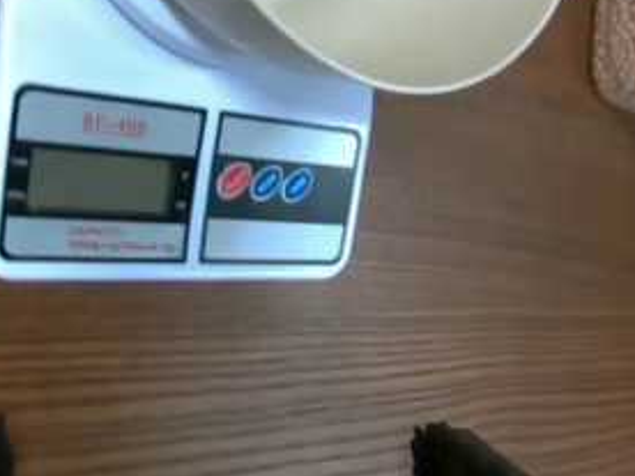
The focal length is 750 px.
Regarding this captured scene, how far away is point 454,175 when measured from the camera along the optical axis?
14.65 inches

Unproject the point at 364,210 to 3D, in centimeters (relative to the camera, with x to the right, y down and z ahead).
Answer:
(2.0, -1.3, 33.7)

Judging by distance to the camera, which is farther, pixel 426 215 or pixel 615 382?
pixel 615 382

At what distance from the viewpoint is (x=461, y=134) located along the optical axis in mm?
374

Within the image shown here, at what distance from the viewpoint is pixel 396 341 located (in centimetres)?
35.7

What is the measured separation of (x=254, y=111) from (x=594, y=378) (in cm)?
29.6

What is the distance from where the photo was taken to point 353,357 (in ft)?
1.116

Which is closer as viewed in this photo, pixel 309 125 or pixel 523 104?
pixel 309 125

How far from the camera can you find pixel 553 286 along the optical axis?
430 millimetres

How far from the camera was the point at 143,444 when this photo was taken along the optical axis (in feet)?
0.911

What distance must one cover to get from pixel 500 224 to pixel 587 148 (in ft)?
0.281

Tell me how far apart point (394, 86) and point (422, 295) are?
0.180 metres

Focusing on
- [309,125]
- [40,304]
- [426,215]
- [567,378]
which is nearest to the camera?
[40,304]

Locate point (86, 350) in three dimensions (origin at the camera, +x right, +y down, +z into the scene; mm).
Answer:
(-82, 40, 259)

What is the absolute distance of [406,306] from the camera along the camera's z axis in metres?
0.359

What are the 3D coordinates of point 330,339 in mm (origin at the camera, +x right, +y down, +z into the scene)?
(4, 44, 331)

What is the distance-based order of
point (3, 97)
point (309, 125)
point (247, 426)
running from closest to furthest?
point (3, 97) → point (309, 125) → point (247, 426)

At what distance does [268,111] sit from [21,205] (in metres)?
0.096

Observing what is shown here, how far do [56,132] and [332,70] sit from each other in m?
0.094

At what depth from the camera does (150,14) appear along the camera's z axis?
0.226 metres

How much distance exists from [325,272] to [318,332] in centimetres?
3.3

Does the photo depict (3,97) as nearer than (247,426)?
Yes

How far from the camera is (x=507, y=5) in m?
0.249
